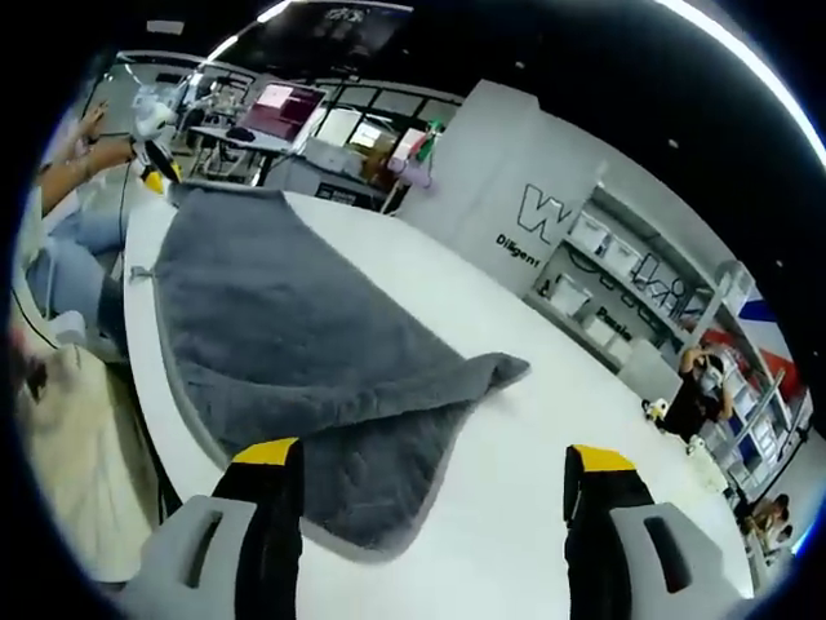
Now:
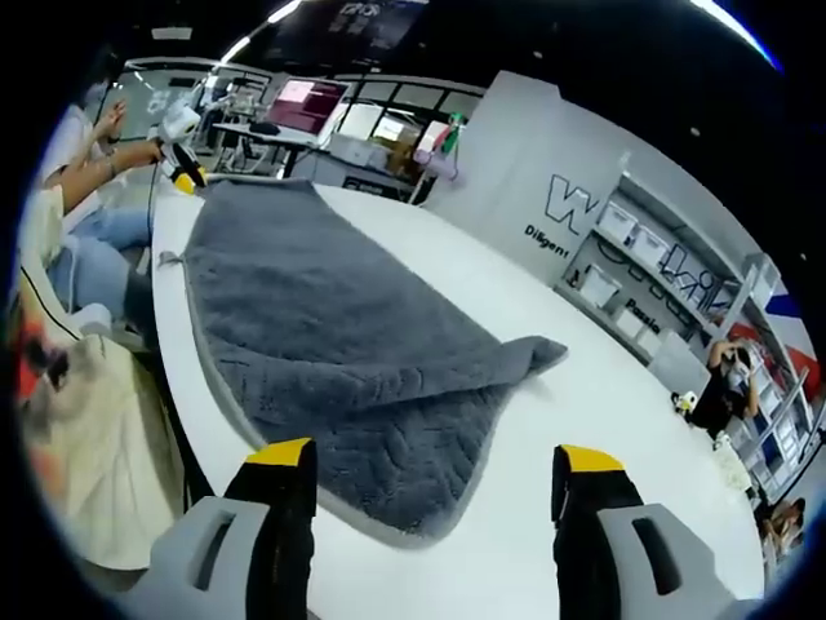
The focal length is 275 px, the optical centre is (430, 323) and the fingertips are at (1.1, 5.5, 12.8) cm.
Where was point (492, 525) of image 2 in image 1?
[449, 540]
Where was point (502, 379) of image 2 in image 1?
[461, 397]
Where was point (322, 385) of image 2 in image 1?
[282, 409]
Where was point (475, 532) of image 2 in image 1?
[433, 548]
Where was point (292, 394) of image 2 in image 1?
[254, 417]
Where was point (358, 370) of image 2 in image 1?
[317, 392]
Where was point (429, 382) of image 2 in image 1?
[385, 404]
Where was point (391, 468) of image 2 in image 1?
[350, 488]
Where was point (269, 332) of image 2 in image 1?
[234, 353]
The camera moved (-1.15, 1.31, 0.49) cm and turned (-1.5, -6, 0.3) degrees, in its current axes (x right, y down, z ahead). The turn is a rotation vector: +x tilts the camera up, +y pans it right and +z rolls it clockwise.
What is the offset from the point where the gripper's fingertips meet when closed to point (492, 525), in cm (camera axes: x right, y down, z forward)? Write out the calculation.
Match in image 1: (449, 540)
Lens distortion: too large to triangulate
Depth ≈ 14.4 cm
Right of the camera ≈ 4.2 cm
Down from the camera ≈ 13.6 cm
Offset = (right, down, depth) - fingertips = (4.2, 13.6, 14.4) - (1.1, 5.5, 12.8) = (3.1, 8.1, 1.6) cm
Between the fingers? no
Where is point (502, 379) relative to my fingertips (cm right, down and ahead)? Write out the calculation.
Match in image 1: (461, 397)
Lens distortion: too large to triangulate
Depth ≈ 26.6 cm
Right of the camera ≈ 7.3 cm
Down from the camera ≈ 5.6 cm
Offset = (right, down, depth) - fingertips = (7.3, 5.6, 26.6) - (1.1, 5.5, 12.8) = (6.2, 0.1, 13.8) cm
Between the fingers? no
